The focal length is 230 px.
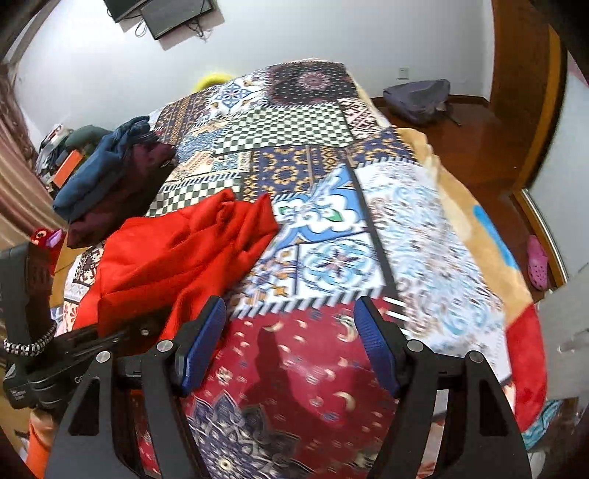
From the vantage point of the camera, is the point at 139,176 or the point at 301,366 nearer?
the point at 301,366

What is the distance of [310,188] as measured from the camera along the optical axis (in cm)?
31.8

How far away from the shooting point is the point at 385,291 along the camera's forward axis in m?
0.14

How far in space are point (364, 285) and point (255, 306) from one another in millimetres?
83

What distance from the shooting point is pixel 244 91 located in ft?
1.73

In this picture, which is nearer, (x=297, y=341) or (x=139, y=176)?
(x=297, y=341)

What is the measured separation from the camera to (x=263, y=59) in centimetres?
101.0

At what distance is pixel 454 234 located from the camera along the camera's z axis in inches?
7.14

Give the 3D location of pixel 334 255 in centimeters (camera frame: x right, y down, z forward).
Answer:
(3.9, 0.9, 18.5)

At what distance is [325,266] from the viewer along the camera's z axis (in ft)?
0.58

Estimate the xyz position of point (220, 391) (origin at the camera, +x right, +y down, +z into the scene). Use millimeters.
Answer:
(-49, 107, 135)

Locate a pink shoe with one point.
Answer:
(538, 265)

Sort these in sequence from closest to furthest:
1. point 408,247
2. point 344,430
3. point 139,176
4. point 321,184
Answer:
point 344,430, point 408,247, point 321,184, point 139,176

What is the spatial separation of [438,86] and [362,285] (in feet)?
4.83

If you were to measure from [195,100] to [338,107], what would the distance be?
1.558ft

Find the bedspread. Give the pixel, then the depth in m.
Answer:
(331, 155), 0.353 m

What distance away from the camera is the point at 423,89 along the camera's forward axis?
91.3 centimetres

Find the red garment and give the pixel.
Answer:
[184, 251]

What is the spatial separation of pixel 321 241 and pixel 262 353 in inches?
4.32

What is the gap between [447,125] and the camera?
40.18 inches

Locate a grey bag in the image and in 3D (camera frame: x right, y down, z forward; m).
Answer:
[420,96], at (0.761, -0.850, 0.931)
